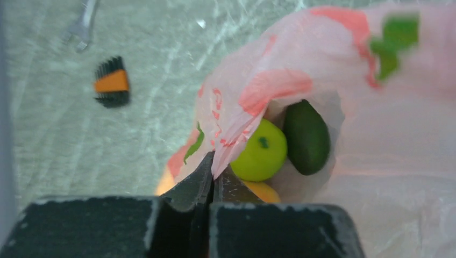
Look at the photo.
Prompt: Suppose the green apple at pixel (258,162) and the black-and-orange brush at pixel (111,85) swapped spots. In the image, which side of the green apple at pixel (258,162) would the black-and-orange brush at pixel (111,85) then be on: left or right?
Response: right

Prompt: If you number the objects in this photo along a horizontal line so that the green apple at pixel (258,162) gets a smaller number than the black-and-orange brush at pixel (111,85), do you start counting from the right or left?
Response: right

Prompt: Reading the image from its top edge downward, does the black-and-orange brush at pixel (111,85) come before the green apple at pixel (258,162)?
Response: yes

